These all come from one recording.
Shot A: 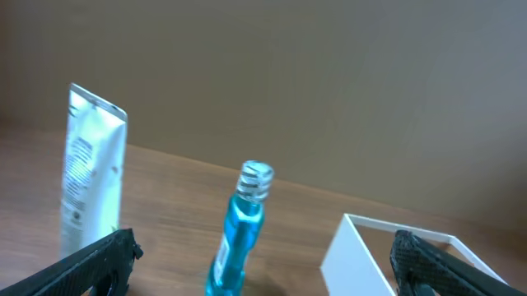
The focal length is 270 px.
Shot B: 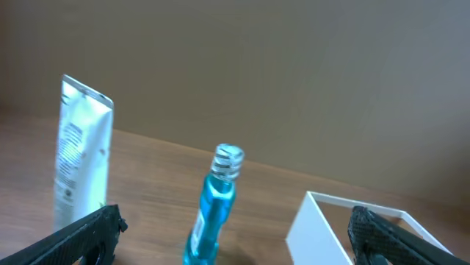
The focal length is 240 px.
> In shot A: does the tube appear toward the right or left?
Left.
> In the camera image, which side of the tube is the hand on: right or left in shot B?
Right.
